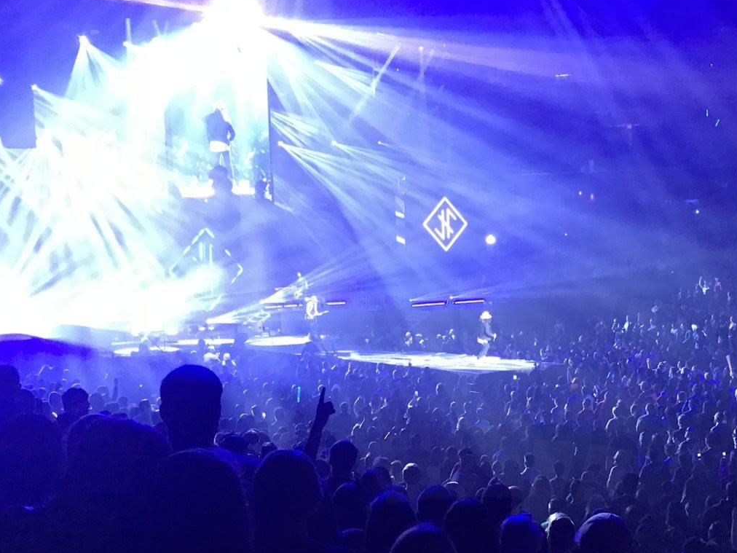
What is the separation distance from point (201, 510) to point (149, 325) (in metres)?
23.9

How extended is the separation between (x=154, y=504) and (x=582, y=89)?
37483 millimetres

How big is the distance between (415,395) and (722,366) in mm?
8501

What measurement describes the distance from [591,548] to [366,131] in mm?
34092

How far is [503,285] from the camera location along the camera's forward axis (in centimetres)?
3401

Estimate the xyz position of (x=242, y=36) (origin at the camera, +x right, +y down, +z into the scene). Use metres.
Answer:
(-3.08, -6.04, 25.06)

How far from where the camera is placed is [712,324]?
22.2 meters

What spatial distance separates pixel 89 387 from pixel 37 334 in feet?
18.0

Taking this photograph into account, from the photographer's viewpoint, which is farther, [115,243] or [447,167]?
[447,167]

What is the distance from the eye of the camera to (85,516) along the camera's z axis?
250 cm

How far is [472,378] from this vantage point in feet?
55.7

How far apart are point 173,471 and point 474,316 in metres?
28.6

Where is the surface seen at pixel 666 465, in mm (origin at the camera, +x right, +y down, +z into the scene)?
(2873, 1812, 8493)

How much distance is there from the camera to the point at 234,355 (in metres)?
20.8

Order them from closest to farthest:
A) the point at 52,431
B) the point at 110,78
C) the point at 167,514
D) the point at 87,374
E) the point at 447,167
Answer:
the point at 167,514, the point at 52,431, the point at 87,374, the point at 110,78, the point at 447,167

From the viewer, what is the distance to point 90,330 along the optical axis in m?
23.4

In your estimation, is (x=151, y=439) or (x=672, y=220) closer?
(x=151, y=439)

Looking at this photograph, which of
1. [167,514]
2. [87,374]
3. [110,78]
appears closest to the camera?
[167,514]

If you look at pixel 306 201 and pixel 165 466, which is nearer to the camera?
pixel 165 466

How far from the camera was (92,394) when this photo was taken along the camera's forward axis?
14785 mm

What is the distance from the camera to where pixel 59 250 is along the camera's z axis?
26.9m

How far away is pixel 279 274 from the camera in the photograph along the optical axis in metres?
33.0

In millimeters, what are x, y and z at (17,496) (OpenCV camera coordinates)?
(-1652, 1061, 4588)
